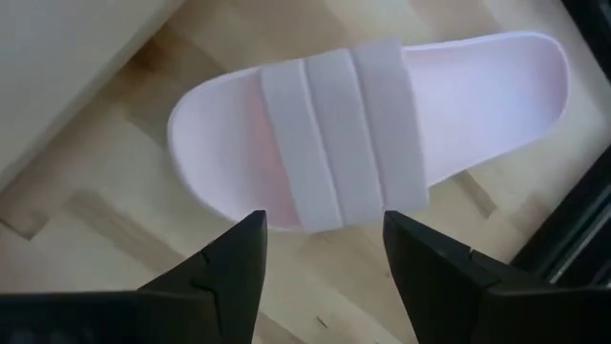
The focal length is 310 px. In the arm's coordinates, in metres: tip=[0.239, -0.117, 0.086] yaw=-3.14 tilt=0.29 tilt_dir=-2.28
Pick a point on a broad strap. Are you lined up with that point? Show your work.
Broad strap: at (338, 92)
Where the gripper would land: (300, 187)
Error right in the picture ≈ 0.018 m
Error up in the picture ≈ 0.051 m
Picture right, in the arm's axes = (cos(yaw), sin(yaw)) = (cos(-3.14), sin(-3.14)) = (-1.000, -0.002)
Picture up, in the arm's axes = (-sin(yaw), cos(yaw)) = (0.002, -1.000)
Move = error right · picture right + error up · picture up = 0.018 · (-1.000, -0.002) + 0.051 · (0.002, -1.000) = (-0.018, -0.051) m
Target = tip + move = (0.239, -0.117) + (-0.018, -0.051) = (0.221, -0.168) m
Distance to move = √((-0.018)² + (-0.051)²) = 0.054 m
Lined up (within 0.02 m)? 0.054 ≥ 0.02, so no
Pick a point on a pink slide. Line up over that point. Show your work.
Pink slide: at (317, 139)
Where the gripper would land: (300, 187)
Error right in the picture ≈ 0.008 m
Error up in the picture ≈ 0.027 m
Picture right, in the arm's axes = (cos(yaw), sin(yaw)) = (cos(-3.14), sin(-3.14)) = (-1.000, -0.002)
Picture up, in the arm's axes = (-sin(yaw), cos(yaw)) = (0.002, -1.000)
Move = error right · picture right + error up · picture up = 0.008 · (-1.000, -0.002) + 0.027 · (0.002, -1.000) = (-0.008, -0.027) m
Target = tip + move = (0.239, -0.117) + (-0.008, -0.027) = (0.231, -0.144) m
Distance to move = √((-0.008)² + (-0.027)²) = 0.028 m
Lined up before moving (within 0.02 m)? 0.028 ≥ 0.02, so no
